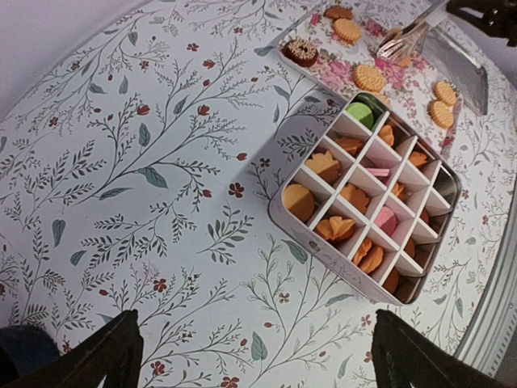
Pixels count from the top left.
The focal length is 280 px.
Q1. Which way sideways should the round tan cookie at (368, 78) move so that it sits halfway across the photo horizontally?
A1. left

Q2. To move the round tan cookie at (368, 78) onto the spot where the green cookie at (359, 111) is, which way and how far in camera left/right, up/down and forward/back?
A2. 3 cm to the left, 6 cm down, 4 cm back

